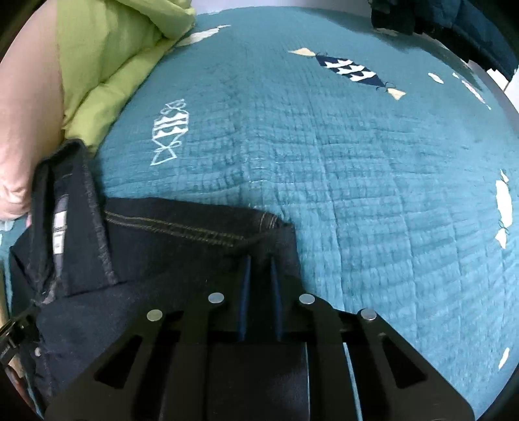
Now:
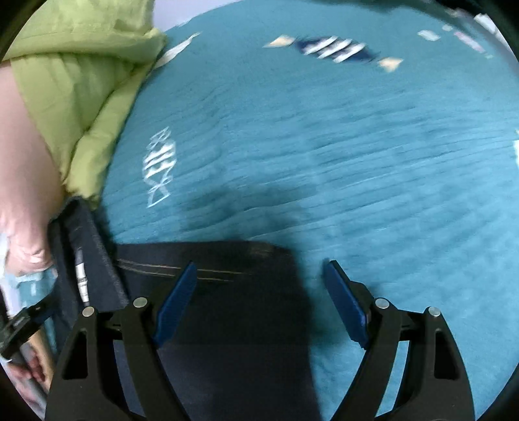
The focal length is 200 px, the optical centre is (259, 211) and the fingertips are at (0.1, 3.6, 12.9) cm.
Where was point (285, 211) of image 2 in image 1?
[291, 189]
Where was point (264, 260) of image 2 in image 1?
[267, 228]
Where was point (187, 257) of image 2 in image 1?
[189, 215]
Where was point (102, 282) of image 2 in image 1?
[83, 232]
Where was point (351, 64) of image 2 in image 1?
[362, 86]
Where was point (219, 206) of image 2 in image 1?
[227, 174]
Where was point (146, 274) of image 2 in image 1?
[136, 228]
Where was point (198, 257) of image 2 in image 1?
[201, 217]
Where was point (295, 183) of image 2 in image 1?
[302, 167]
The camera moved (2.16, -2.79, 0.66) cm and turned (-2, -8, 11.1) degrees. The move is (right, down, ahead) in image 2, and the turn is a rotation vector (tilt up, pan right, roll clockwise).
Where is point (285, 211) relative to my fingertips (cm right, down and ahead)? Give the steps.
In image 1: (291, 189)
Lens distortion: small
With the camera's turn undone = (291, 189) rotated by (2, 8, -11.1) degrees = (315, 172)
Shift in y = 172 - 211 = -39 px
Pixels from centre = 172 - 211 = -39 px
Depth = (focal length * move down - pixels from centre * move ahead) / shift = (200 * (-2.79) - (-39) * 0.66) / (-39) = (-558 - (-25.74)) / (-39) = -532.26 / (-39) = 13.6 cm
Right of the camera = (x - centre x) * depth / focal length = (285 - 259) * 13.6 / 200 = 1.8 cm
Down from the camera = (y - centre y) * depth / focal length = (211 - 211) * 13.6 / 200 = 0.0 cm
From the fingertips = (right, down, depth) - fingertips = (1.8, 0.0, 13.6) - (0.1, 3.6, 12.9) = (1.7, -3.6, 0.7) cm
Between the fingers? no
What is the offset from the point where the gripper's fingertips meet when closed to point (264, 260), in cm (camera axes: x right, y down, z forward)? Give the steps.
In image 1: (267, 228)
Lens distortion: small
With the camera's turn undone = (267, 228) rotated by (2, 8, -11.1) degrees = (298, 217)
Shift in y = 217 - 260 = -43 px
Pixels from centre = 217 - 211 = 6 px
Depth = (focal length * move down - pixels from centre * move ahead) / shift = (200 * (-2.79) - 6 * 0.66) / (-43) = (-558 - 3.96) / (-43) = -561.96 / (-43) = 13.1 cm
Right of the camera = (x - centre x) * depth / focal length = (264 - 259) * 13.1 / 200 = 0.3 cm
Down from the camera = (y - centre y) * depth / focal length = (260 - 211) * 13.1 / 200 = 3.2 cm
From the fingertips = (right, down, depth) - fingertips = (0.3, 3.2, 13.1) - (0.1, 3.6, 12.9) = (0.2, -0.4, 0.2) cm
Between the fingers? yes
